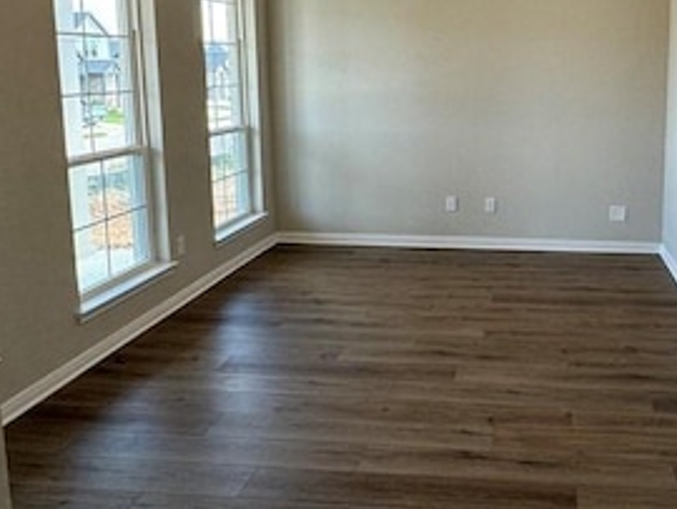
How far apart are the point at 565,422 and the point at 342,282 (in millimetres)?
2142

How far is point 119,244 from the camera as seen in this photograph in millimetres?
3881

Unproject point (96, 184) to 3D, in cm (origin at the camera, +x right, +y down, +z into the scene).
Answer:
(-118, -41, 363)

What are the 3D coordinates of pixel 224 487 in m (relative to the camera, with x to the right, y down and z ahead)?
(-0.33, 0.76, 2.45)

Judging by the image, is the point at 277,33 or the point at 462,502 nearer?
the point at 462,502

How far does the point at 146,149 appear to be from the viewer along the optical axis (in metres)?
3.88

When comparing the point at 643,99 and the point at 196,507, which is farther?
the point at 643,99

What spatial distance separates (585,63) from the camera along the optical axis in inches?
168

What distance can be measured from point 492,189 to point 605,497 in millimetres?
3027

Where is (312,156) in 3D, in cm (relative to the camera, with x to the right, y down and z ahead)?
(-16, -83, 524)

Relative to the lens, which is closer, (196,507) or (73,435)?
(196,507)

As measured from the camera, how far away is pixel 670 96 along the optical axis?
4022 mm

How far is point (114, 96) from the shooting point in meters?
3.63

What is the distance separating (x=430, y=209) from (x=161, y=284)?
2.03m

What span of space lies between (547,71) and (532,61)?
139 millimetres

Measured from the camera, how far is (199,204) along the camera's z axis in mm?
4345

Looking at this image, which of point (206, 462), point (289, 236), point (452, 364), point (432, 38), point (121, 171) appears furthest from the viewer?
point (289, 236)

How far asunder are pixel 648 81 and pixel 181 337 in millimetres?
3528

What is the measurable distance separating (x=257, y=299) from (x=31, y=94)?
177 cm

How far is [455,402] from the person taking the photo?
2.79 m

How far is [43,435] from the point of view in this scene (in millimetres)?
2954

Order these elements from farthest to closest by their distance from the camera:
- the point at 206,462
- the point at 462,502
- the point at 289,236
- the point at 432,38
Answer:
the point at 289,236
the point at 432,38
the point at 206,462
the point at 462,502

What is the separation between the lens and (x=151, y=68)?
3.71 meters
